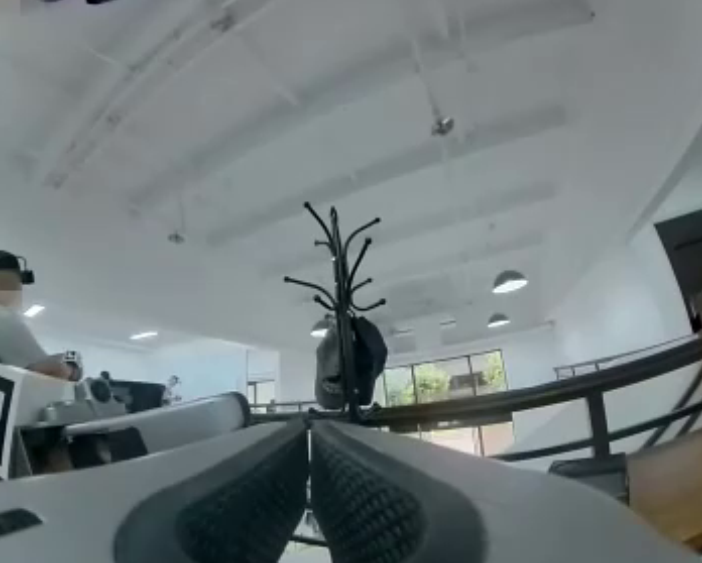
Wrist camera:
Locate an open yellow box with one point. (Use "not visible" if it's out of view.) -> not visible
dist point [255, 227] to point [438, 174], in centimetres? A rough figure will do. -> Around 327 cm.
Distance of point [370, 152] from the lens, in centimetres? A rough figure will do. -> It's roughly 415 cm from the lens.
